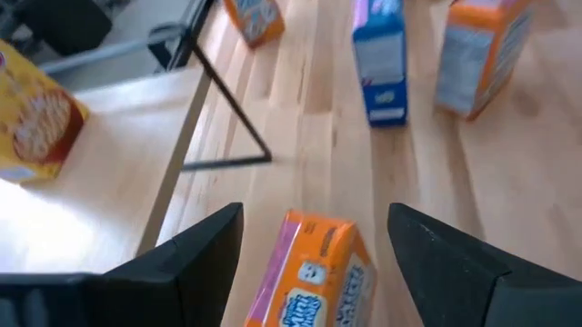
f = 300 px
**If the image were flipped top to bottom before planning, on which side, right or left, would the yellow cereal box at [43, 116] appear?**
Left.

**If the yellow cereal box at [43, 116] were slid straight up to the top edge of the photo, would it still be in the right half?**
No.

